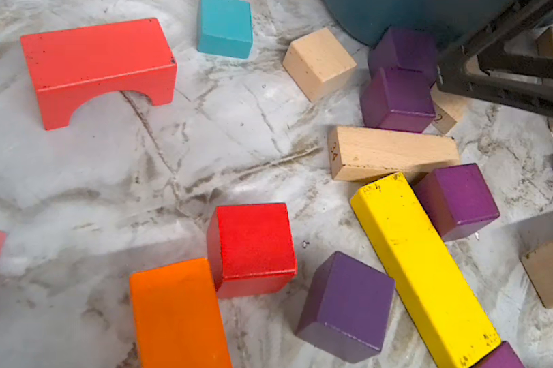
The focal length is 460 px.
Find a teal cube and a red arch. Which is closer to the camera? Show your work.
Teal cube: pixel (225, 26), depth ≈ 24.5 cm
Red arch: pixel (96, 69), depth ≈ 19.3 cm
Compare the depths: 19.3 < 24.5
Closer to the camera: red arch
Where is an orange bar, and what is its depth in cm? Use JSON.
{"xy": [186, 359], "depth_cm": 15.6}
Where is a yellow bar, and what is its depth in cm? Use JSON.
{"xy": [423, 274], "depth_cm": 21.3}
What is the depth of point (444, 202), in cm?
22.1
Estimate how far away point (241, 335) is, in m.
0.19
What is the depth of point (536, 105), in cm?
18.4
